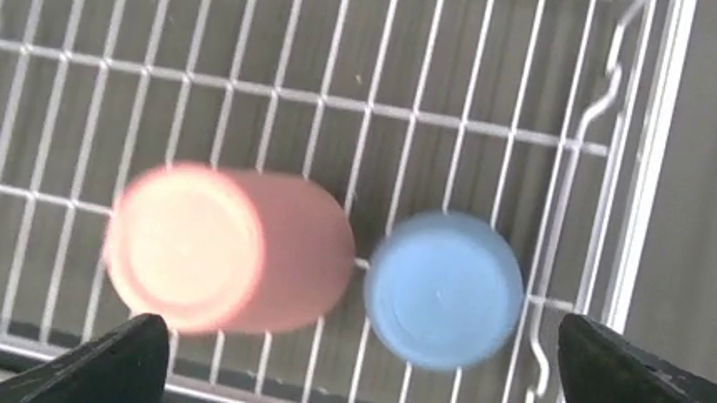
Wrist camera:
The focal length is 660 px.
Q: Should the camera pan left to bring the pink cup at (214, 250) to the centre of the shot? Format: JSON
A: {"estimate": "yes"}
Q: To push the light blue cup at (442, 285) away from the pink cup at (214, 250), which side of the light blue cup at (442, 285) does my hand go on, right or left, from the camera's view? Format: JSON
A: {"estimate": "left"}
